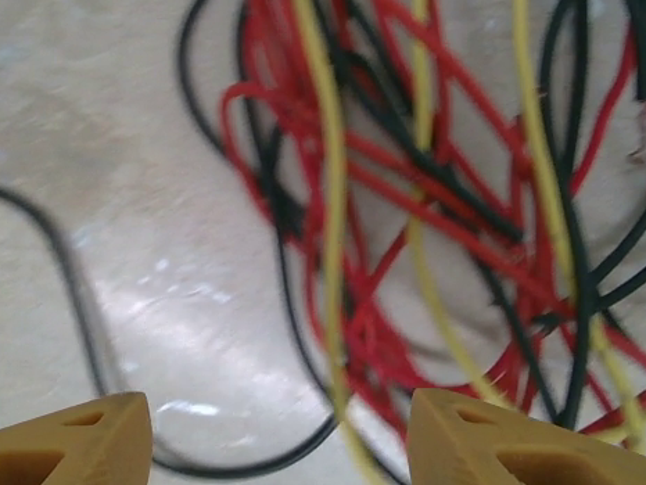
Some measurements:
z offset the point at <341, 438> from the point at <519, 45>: 2.9 centimetres.
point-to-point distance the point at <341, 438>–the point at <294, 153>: 9.2 centimetres.
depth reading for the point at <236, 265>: 17.1 centimetres.
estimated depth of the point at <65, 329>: 18.0 centimetres.
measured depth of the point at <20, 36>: 16.2 centimetres.
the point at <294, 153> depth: 16.3 centimetres.
